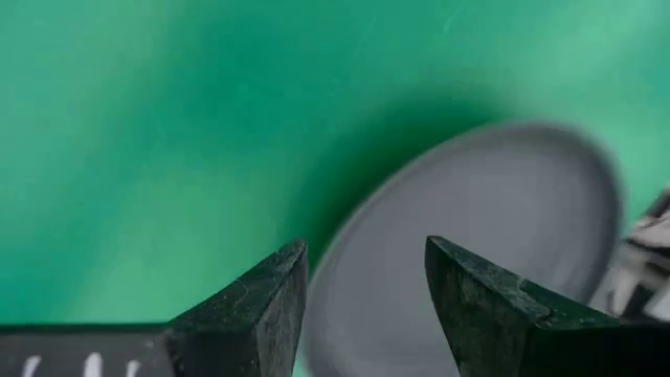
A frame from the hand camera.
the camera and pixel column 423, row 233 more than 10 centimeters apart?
Yes.

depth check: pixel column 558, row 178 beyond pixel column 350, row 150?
Yes.

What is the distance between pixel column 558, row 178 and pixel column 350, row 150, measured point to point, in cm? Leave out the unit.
14.8

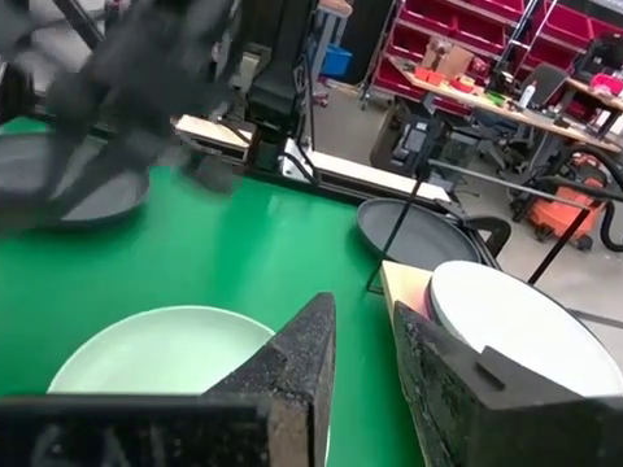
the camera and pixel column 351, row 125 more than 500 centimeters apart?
No.

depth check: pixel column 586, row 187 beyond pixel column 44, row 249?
Yes.

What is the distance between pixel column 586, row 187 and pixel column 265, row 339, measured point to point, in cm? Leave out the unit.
291.1

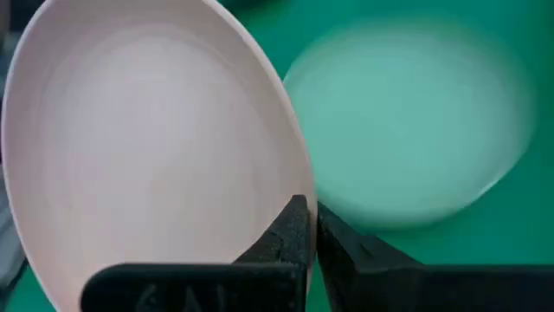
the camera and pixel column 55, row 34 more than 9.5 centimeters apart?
Yes.

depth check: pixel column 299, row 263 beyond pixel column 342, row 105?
No.

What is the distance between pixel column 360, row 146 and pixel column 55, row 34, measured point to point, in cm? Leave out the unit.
22.0

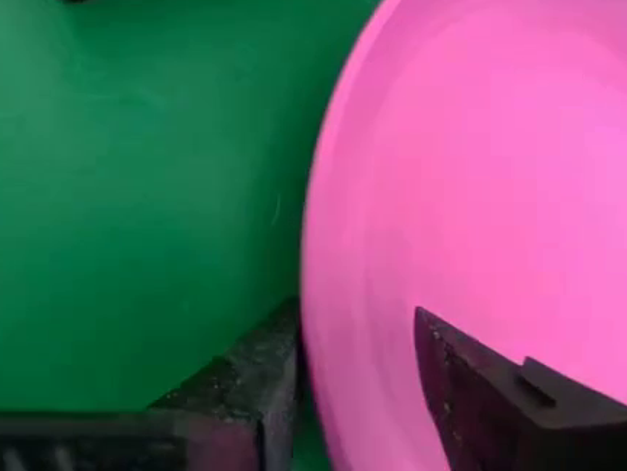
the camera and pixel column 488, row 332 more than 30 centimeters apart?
No.

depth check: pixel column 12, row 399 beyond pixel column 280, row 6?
No.

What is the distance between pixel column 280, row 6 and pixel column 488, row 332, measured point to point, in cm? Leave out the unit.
9.7

